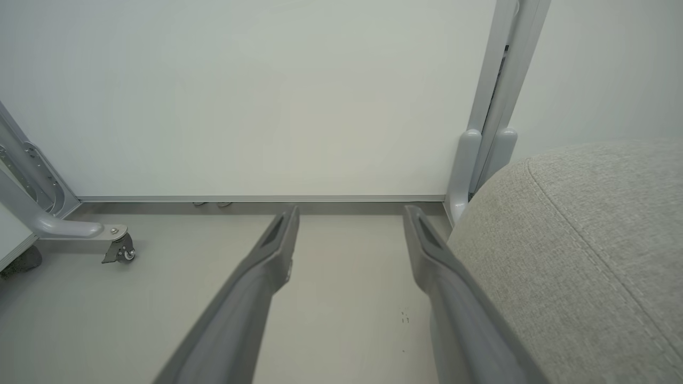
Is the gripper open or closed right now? It's open.
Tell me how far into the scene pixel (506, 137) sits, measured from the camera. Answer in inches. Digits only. 19.3
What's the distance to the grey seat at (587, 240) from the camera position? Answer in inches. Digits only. 6.5
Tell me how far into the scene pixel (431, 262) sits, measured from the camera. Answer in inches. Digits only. 3.2
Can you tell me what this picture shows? Two grey gripper fingers point toward a large white panel on a frame with wheels, with a rounded, light grey fabric-covered piece of furniture on the right and a pale floor below.
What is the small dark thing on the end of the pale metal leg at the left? It's a caster wheel.
